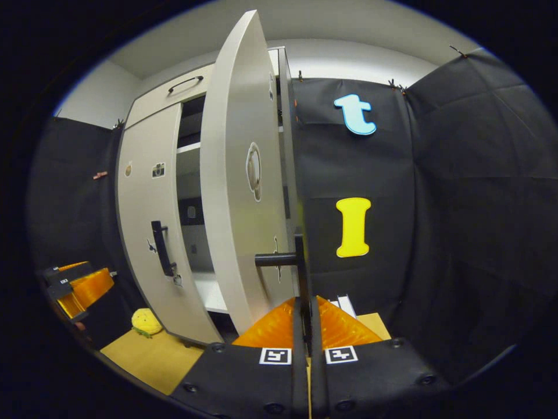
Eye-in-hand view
Give the depth of the surface at [422, 288] relative to the camera. Report lengths in millimetres. Reply in plain English. -> The surface at [422, 288] lies at roughly 657mm from the camera.
what depth is the surface at [415, 173] at
Report lengths in millimetres. Reply in plain English. -> The picture puts the surface at [415, 173] at a depth of 753mm.
Work out whether the surface at [249, 343] or the surface at [197, 169] is the more distant one. Reply in plain English. -> Comparing the surface at [249, 343] with the surface at [197, 169], the object at greater depth is the surface at [197, 169].
Straight-line distance, the surface at [229, 269] to the surface at [197, 169], in millimetres? Reply in plain English. -> The Euclidean distance from the surface at [229, 269] to the surface at [197, 169] measures 619mm.
How far away from the viewer does the surface at [183, 181] sit, in millimetres? Reply in plain English. -> From the viewpoint of this photo, the surface at [183, 181] is 719mm away.
The surface at [229, 269] — depth, in millimetres? Reply in plain English. -> The picture puts the surface at [229, 269] at a depth of 111mm.
From the viewpoint of this shot, is the surface at [374, 143] under 1000mm away? -> yes
Measure how far the surface at [422, 288] and the surface at [183, 181] are from each other. Report lengths in millimetres. Reply in plain English. -> The vector from the surface at [422, 288] to the surface at [183, 181] has a length of 1275mm.
